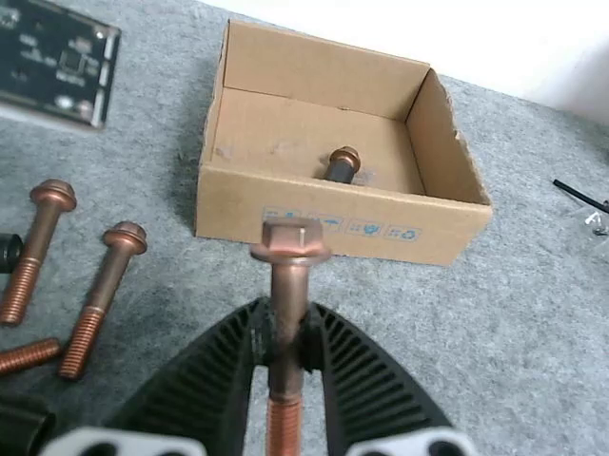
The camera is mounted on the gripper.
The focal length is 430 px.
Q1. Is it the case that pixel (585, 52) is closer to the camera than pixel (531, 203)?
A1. no

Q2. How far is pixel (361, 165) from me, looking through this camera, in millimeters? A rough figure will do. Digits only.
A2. 302

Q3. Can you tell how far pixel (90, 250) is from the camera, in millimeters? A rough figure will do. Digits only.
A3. 209

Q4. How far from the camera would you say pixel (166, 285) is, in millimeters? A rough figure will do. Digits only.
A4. 207

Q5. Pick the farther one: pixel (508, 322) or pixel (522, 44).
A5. pixel (522, 44)

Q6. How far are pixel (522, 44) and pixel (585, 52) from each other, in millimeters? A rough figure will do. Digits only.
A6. 61

